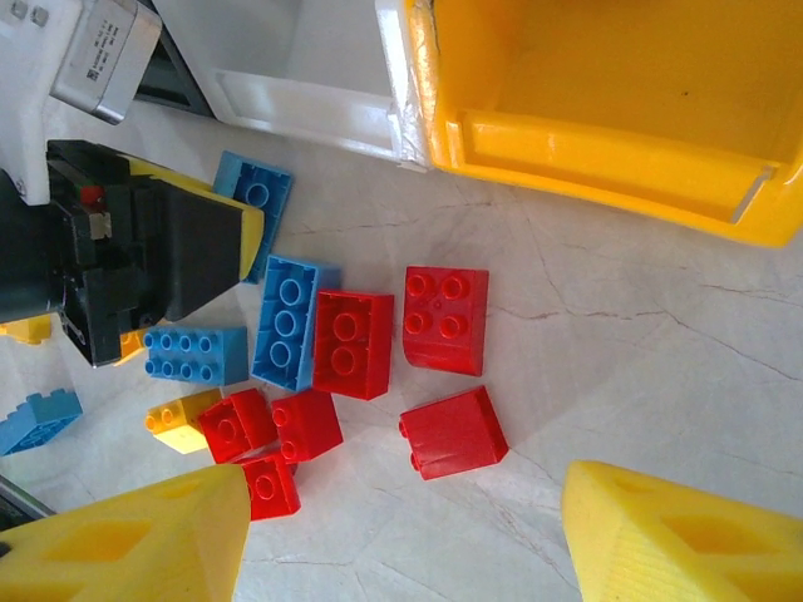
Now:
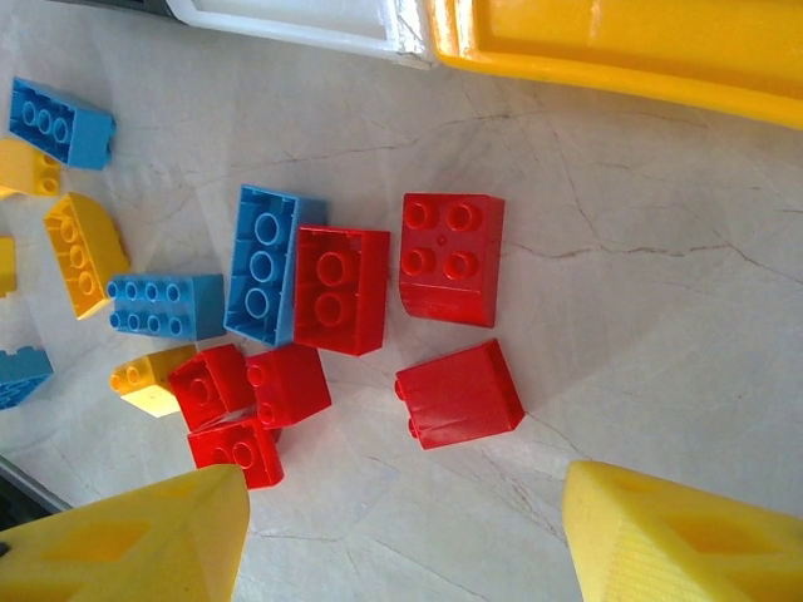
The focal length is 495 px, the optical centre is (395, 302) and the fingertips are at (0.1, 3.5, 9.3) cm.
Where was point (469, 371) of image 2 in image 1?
[462, 412]
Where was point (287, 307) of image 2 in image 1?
[307, 358]
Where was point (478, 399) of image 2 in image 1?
[469, 436]
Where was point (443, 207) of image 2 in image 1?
[439, 279]
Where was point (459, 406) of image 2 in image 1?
[453, 442]
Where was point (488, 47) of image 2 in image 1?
[472, 160]
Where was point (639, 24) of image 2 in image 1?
[583, 155]
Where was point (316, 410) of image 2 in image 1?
[331, 447]
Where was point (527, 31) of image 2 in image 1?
[502, 152]
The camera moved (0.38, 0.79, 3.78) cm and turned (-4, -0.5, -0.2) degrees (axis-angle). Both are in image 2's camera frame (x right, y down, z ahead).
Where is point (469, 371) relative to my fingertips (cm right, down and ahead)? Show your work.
In image 1: (462, 412)
Lens distortion: small
Corrected for the turn = (462, 412) rotated by (4, 0.5, 0.2) degrees = (465, 377)
Disparity in y = 377 - 371 = 6 px, too small to triangulate
Estimated depth ~ 17.5 cm
Right of the camera = (x - centre x) * depth / focal length = (469 - 395) * 17.5 / 495 = 2.6 cm
Down from the camera = (y - centre y) * depth / focal length = (371 - 302) * 17.5 / 495 = 2.4 cm
From the fingertips = (right, down, depth) - fingertips = (2.6, 2.4, 17.5) - (0.1, 3.5, 9.3) = (2.5, -1.1, 8.2) cm
Between the fingers? no
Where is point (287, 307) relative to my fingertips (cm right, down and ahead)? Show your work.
In image 1: (307, 358)
Lens distortion: small
Corrected for the turn = (307, 358) rotated by (4, 0.5, 0.2) degrees = (312, 323)
Disparity in x = 312 - 287 = 25 px
Pixels from centre = 312 - 395 = -83 px
Depth = (focal length * move right - pixels from centre * move ahead) / disparity = (495 * 0.38 - (-83) * 3.78) / 25 = (188.1 - (-313.74)) / 25 = 501.84 / 25 = 20.1 cm
Right of the camera = (x - centre x) * depth / focal length = (287 - 395) * 20.1 / 495 = -4.4 cm
Down from the camera = (y - centre y) * depth / focal length = (307 - 302) * 20.1 / 495 = 0.2 cm
From the fingertips = (right, down, depth) - fingertips = (-4.4, 0.2, 20.1) - (0.1, 3.5, 9.3) = (-4.5, -3.3, 10.8) cm
Between the fingers? no
